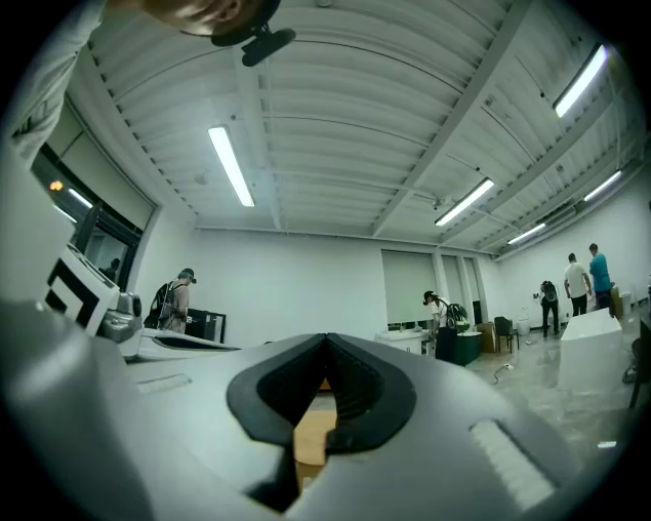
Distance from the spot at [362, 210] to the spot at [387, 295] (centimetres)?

About 179.7 cm, straight-line.

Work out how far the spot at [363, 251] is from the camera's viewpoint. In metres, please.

I'd estimate 3.181 m.

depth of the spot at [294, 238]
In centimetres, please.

Around 308.5 cm.

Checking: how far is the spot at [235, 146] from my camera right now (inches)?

The spot at [235, 146] sits about 56.5 in away.

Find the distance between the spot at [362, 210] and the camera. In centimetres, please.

262.6 cm, roughly.

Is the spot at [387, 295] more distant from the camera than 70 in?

Yes.

